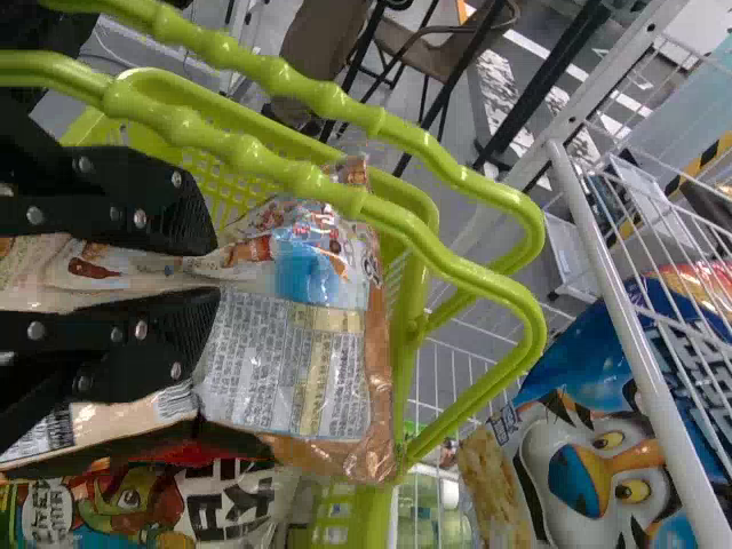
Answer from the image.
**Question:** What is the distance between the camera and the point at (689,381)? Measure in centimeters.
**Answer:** Its depth is about 33.3 centimeters.

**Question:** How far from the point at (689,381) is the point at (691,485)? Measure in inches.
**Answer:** That's roughly 7.8 inches.

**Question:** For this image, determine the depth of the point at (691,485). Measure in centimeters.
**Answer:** Looks like 17.2 centimeters.

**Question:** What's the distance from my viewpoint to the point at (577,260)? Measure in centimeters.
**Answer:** Around 210.7 centimeters.

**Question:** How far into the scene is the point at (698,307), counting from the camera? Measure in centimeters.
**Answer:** Maybe 35.8 centimeters.

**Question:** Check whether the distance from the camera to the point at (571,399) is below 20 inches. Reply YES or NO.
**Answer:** YES

